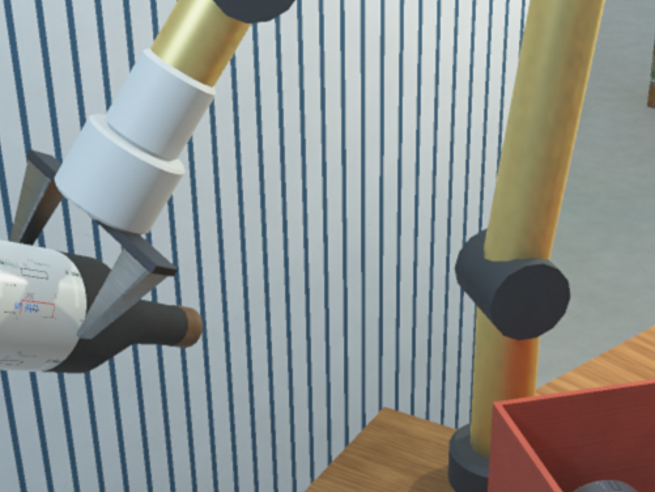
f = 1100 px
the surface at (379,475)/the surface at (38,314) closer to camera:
the surface at (38,314)
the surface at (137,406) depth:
41.8 in
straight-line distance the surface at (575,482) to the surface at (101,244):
18.0 in
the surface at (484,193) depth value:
51.3 in
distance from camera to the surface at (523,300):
28.8 in
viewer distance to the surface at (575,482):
29.8 in
